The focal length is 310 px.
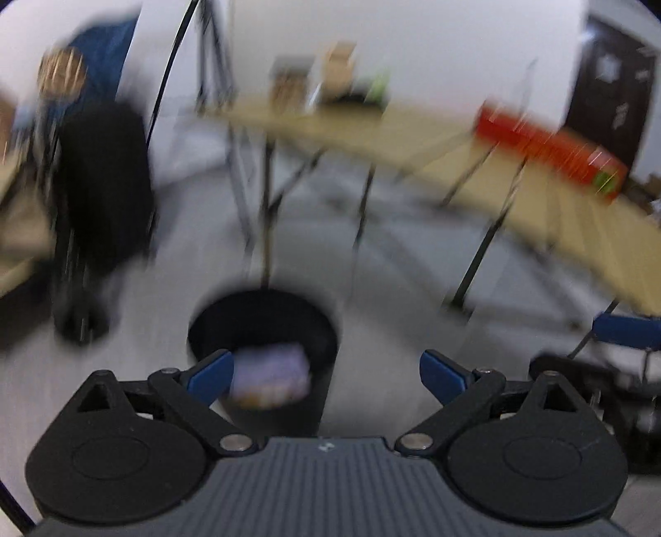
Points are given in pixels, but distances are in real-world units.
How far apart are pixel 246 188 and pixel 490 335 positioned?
1166mm

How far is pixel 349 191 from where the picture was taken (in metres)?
1.378

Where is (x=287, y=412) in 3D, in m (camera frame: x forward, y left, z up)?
(0.378, 0.054, -0.180)

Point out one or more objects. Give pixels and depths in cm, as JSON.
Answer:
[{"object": "white wall", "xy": [434, 46], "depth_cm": 136.8}, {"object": "red cardboard box", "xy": [550, 149], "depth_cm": 42.8}, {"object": "grey floor", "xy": [397, 281], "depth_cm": 94.0}, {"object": "round black trash bin", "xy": [265, 326], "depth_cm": 53.4}]

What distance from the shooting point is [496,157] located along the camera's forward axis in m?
0.460

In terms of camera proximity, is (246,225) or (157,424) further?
(246,225)

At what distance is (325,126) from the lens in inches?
18.55

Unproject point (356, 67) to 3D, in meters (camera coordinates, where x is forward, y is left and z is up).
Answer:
(1.753, -0.198, 1.426)

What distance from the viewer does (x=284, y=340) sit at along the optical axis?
548mm

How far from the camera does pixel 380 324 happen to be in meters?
0.807

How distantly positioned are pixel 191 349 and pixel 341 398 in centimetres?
37.0

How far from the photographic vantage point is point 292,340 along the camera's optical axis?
0.542 metres

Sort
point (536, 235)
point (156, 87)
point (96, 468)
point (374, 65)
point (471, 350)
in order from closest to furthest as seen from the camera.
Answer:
point (96, 468)
point (536, 235)
point (471, 350)
point (156, 87)
point (374, 65)

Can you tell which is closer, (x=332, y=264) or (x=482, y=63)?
(x=332, y=264)

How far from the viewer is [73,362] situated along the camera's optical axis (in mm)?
593

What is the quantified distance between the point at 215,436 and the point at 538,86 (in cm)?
191.2

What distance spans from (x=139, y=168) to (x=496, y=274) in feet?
4.076

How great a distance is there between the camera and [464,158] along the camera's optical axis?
41.6cm
